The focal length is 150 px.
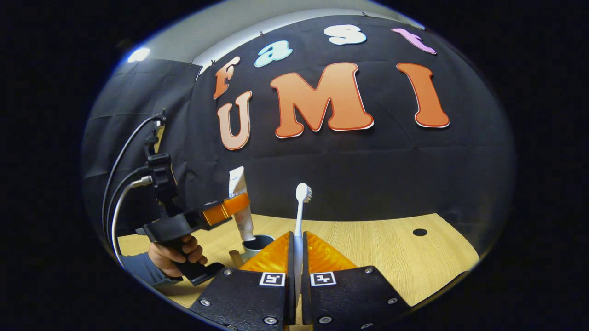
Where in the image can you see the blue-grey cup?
(258,241)

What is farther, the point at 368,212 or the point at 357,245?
the point at 368,212

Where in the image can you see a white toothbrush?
(301, 207)

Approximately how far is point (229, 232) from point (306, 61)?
823 millimetres

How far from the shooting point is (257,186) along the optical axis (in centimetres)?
69.2

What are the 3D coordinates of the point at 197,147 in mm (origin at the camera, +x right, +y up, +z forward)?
(-669, 229, 841)

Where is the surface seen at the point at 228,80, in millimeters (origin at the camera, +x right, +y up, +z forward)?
(-408, 633, 644)

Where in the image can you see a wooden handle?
[236,258]

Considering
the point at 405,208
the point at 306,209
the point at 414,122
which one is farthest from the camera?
the point at 306,209

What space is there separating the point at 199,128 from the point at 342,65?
896 millimetres

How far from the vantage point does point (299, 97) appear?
1.545 ft

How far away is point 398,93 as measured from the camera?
32.4 centimetres

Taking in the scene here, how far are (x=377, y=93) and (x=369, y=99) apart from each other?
0.037 metres

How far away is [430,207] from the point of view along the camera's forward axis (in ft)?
1.259

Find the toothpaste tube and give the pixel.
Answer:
(237,181)

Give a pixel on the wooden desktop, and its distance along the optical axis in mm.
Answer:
(391, 248), 320 mm

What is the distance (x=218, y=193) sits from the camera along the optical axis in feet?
2.756

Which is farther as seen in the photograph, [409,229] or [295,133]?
[295,133]

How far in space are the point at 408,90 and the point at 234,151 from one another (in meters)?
0.785

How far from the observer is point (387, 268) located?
0.247 m

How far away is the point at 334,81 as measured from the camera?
15.78 inches

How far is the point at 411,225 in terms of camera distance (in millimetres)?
399
